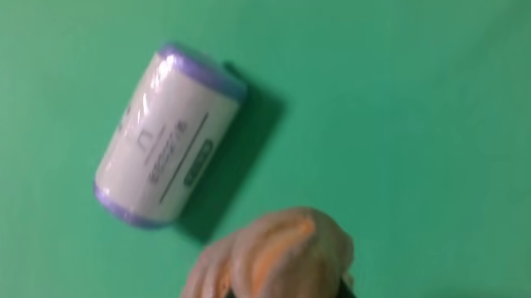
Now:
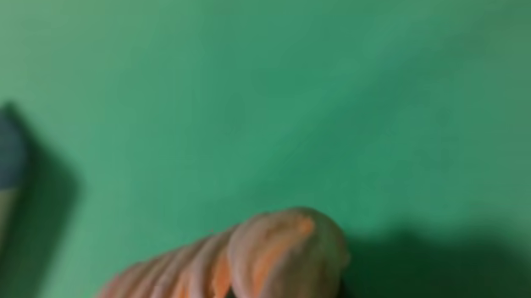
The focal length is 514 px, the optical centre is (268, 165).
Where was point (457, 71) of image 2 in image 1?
out of view
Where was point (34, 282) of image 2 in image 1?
[217, 185]
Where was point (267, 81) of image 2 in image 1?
[432, 10]
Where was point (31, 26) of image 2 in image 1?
[243, 9]
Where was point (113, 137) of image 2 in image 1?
[305, 67]
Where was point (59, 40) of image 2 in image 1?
[266, 14]
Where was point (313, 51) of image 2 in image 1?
out of view
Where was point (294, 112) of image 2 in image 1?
[451, 24]
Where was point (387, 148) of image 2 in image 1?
[518, 32]
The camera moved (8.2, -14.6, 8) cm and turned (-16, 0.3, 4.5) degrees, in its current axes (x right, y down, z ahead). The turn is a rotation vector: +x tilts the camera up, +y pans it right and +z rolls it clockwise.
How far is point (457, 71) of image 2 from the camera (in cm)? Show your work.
Match in image 1: out of view, so can't triangulate
Depth by eye ~ 14.7 cm
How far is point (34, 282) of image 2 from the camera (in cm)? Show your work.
Match in image 1: (217, 185)
Lens distortion: small
With the camera's turn undone = (217, 185) rotated by (16, -0.3, -4.5) degrees = (209, 43)
Parallax in y = 43 - 282 = -239 px
Pixels from centre = 43 - 165 = -122 px
Depth = (focal length * move down - pixels from centre * move ahead) / parallax = (514 * (-14.6) - (-122) * 8) / (-239) = (-7504.4 - (-976)) / (-239) = -6528.4 / (-239) = 27.3 cm
